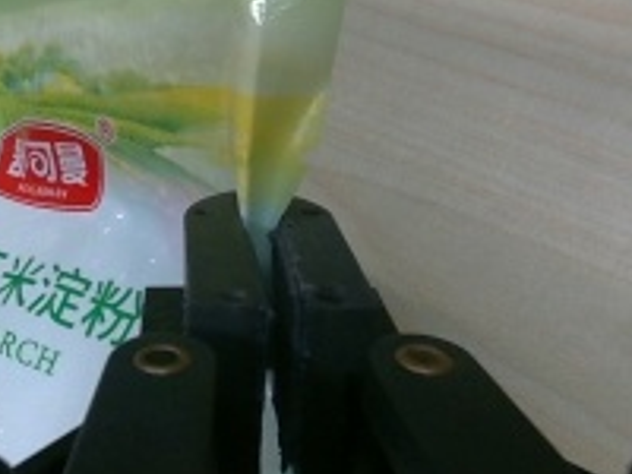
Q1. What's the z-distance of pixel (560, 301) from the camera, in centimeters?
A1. Approximately 17.3 centimeters.

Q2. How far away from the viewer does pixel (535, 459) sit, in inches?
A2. Looks like 2.4 inches.

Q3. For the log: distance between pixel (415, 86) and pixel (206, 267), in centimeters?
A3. Best guess: 11.9 centimeters.

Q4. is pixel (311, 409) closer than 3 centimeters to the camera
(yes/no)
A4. No.

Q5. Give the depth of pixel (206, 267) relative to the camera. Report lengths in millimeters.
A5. I'd estimate 88 millimeters.

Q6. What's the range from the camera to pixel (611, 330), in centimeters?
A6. Somewhere near 17.1 centimeters.

